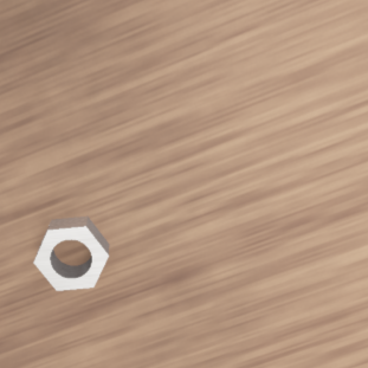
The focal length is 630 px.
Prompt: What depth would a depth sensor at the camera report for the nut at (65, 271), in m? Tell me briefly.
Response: Looks like 0.188 m.

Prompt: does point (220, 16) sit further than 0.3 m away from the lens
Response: No

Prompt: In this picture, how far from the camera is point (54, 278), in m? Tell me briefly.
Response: Looks like 0.183 m.

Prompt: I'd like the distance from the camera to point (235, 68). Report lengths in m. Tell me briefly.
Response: Estimated at 0.183 m.

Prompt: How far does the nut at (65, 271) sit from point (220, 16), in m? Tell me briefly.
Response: Best guess: 0.086 m.

